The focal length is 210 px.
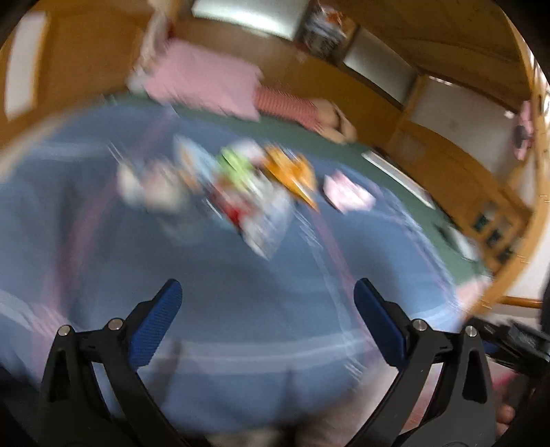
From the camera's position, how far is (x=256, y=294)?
21.8 centimetres

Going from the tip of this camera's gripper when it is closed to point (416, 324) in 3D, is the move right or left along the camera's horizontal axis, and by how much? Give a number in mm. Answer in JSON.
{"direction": "right", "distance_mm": 61}

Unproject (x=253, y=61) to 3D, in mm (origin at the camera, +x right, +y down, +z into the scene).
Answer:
(-85, -1051, 1093)

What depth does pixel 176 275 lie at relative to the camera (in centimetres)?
19.9

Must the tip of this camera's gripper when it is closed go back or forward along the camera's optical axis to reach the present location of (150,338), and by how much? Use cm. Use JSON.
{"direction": "back", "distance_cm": 6.2}

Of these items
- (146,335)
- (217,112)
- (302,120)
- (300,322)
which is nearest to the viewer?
(146,335)

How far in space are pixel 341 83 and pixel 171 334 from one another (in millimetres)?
1708

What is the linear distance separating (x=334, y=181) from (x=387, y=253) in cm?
19.6

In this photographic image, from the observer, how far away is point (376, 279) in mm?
309

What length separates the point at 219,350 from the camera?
0.158 meters

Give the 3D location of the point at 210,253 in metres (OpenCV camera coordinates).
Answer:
(-0.066, 0.037, 0.239)

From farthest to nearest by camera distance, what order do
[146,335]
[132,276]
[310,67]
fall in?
1. [310,67]
2. [132,276]
3. [146,335]

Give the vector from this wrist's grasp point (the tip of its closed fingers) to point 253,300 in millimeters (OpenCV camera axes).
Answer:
(-13, 48, 81)

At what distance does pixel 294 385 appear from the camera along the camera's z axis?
15.5 cm

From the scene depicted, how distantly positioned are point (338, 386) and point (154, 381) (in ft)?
0.591

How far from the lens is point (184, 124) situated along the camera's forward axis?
0.526 metres

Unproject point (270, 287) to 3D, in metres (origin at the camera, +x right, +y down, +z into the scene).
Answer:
(0.005, 0.075, 0.233)

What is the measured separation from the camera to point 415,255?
1.414 ft

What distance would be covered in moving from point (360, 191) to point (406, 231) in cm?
21.9

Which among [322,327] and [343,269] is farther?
[343,269]

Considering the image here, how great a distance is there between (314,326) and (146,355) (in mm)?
190

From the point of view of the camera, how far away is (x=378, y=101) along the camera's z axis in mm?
1375

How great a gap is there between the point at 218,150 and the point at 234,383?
17.47 inches

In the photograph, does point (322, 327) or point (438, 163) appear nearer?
point (322, 327)

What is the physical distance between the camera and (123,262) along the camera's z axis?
18.2 cm

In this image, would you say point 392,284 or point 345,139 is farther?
point 345,139

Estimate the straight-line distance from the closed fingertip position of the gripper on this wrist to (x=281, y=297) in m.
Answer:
0.110
